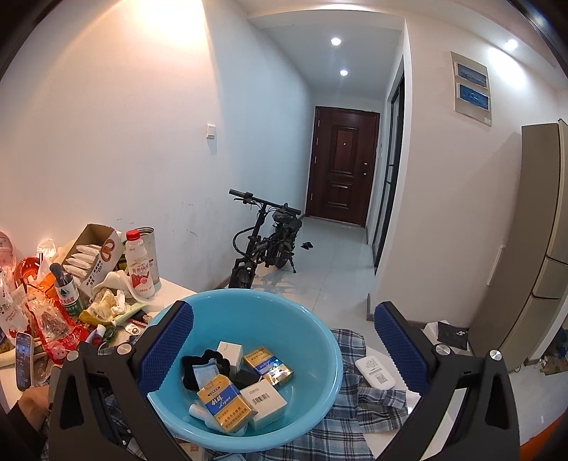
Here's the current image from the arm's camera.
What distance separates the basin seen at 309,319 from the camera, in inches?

Looking through the camera, the basin seen at 309,319 is about 13.9 inches away.

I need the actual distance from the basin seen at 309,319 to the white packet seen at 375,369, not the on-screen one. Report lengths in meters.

The basin seen at 309,319 and the white packet seen at 375,369 are 0.187 meters apart.

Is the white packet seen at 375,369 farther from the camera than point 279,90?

no

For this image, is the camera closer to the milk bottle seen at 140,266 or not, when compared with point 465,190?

yes

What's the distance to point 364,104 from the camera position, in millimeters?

The camera sees point 364,104 at a depth of 3117 millimeters.

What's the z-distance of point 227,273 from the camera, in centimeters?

Point 227,273 has a depth from the camera of 186.5 centimeters.

